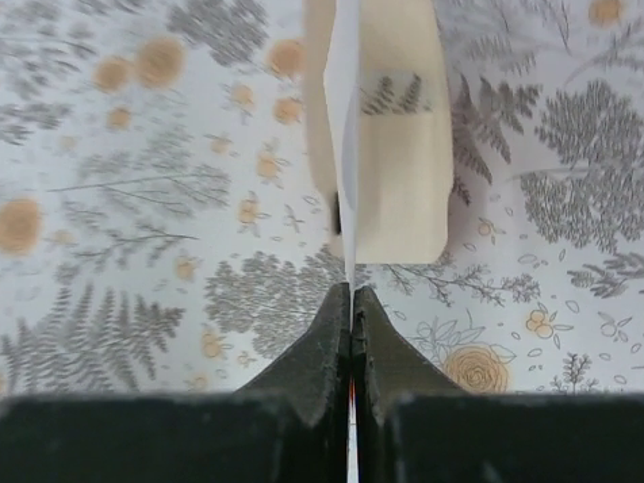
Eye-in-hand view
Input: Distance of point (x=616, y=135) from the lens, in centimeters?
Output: Roughly 31.5 cm
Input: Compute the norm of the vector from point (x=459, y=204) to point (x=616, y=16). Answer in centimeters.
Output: Roughly 15.7 cm
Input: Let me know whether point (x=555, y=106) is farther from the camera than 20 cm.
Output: Yes
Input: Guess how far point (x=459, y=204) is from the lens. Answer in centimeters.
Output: Roughly 33.7 cm
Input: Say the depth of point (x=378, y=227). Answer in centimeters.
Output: Roughly 34.7 cm
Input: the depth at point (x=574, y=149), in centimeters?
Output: Roughly 32.1 cm
